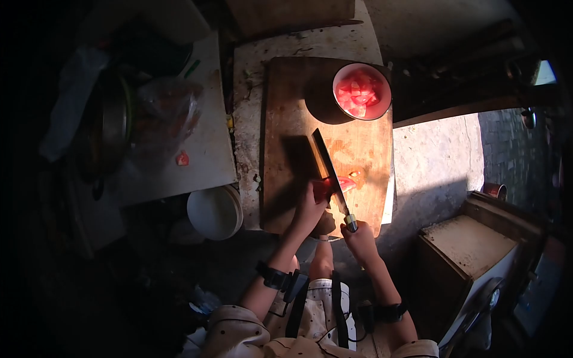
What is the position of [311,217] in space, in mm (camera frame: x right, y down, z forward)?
(51, 79, 369)

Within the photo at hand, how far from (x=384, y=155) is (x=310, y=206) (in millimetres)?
252

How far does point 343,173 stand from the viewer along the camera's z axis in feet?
1.502

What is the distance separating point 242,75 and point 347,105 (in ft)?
0.992

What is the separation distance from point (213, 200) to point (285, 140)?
1.022 meters

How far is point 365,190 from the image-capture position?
0.461 metres

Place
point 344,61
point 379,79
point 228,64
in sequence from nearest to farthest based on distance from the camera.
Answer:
point 379,79 → point 344,61 → point 228,64

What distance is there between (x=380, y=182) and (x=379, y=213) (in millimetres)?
90

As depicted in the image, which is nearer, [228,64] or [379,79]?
[379,79]

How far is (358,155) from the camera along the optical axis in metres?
0.445

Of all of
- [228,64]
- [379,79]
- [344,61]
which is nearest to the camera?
[379,79]

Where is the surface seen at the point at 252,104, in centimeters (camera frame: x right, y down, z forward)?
(-9.3, -20.3, 46.5)

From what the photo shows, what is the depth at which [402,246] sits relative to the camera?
1.295 metres

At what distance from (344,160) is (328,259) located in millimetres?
534

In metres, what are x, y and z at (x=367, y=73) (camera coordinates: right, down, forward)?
(0.183, -0.246, 0.345)

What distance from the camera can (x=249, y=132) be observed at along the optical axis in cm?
47.9

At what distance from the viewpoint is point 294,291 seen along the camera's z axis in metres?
0.321

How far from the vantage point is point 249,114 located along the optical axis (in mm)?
472

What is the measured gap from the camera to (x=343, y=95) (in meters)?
0.372

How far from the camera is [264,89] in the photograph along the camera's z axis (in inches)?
17.66

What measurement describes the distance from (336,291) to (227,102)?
2.322ft

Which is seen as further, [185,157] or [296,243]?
[185,157]
